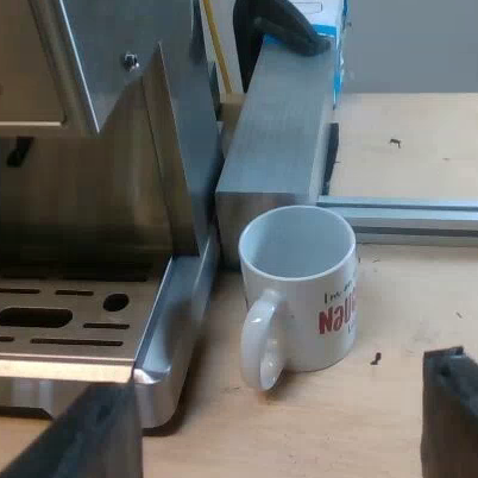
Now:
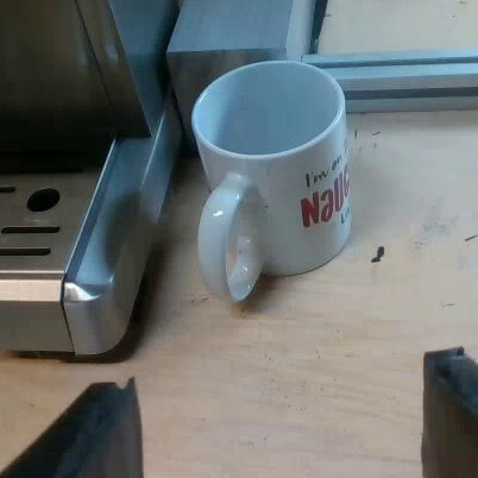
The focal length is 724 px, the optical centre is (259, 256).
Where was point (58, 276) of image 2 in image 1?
[129, 363]
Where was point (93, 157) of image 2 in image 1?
[155, 270]
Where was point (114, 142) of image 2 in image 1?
[171, 258]
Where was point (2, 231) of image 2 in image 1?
[84, 325]
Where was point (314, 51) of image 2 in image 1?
[327, 192]
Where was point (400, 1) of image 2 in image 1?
[396, 155]
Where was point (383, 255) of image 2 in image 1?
[380, 359]
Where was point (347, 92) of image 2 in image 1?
[354, 228]
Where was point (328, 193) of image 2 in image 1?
[340, 308]
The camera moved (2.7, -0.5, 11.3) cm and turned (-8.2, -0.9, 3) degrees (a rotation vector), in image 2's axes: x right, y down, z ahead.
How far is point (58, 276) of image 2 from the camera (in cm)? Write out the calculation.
Match in image 1: (129, 363)
Lens distortion: small
Without the rotation = (129, 363) rotated by (8.2, 0.9, -3) degrees = (145, 265)
Shift in x = 145 - 58 = 87 px
Pixels from centre = 145 - 259 = -114 px
Depth = (focal length * move right - pixels from centre * move ahead) / shift = (724 * 2.7 - (-114) * 11.3) / 87 = (1954.8 - (-1288.2)) / 87 = 3243 / 87 = 37.3 cm
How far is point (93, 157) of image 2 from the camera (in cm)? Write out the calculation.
Match in image 1: (155, 270)
Lens distortion: small
Without the rotation = (155, 270) rotated by (8.2, 0.9, -3) degrees = (164, 171)
Shift in x = 164 - 93 = 71 px
Pixels from centre = 164 - 259 = -95 px
Depth = (focal length * move right - pixels from centre * move ahead) / shift = (724 * 2.7 - (-95) * 11.3) / 71 = (1954.8 - (-1073.5)) / 71 = 3028.3 / 71 = 42.7 cm
